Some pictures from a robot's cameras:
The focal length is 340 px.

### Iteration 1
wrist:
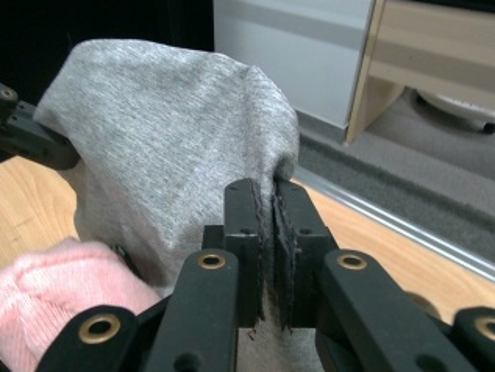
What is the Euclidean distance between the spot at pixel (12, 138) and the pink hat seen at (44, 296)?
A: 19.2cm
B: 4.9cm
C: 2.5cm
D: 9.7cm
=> D
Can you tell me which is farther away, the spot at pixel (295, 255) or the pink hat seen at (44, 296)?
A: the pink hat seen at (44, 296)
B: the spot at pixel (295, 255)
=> A
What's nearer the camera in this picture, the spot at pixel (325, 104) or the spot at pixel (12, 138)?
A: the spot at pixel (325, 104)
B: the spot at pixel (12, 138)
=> B
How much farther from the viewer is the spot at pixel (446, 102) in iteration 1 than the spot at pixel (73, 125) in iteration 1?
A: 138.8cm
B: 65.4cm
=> A
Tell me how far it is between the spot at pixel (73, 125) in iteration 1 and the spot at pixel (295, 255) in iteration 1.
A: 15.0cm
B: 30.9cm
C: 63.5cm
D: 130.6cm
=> A

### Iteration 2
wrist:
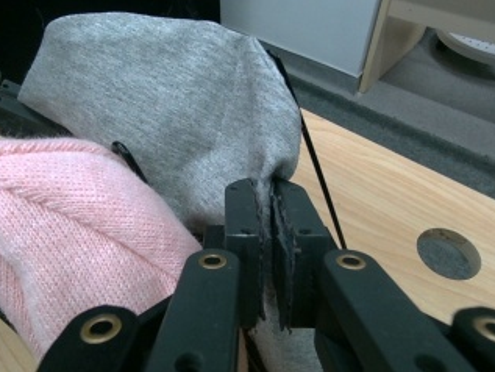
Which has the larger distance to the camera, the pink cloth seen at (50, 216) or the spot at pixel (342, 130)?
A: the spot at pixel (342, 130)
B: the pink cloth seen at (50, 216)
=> A
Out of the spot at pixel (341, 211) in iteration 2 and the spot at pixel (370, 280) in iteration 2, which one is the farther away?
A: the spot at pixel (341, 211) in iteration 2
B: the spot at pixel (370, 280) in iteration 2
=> A
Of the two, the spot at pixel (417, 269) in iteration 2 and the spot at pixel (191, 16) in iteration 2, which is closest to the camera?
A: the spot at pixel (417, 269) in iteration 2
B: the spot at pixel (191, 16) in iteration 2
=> A
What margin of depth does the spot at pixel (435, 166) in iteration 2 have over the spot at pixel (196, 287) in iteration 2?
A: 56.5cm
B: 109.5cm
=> B
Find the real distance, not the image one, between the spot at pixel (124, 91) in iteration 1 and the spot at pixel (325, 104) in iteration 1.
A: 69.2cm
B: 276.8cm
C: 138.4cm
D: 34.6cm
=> C
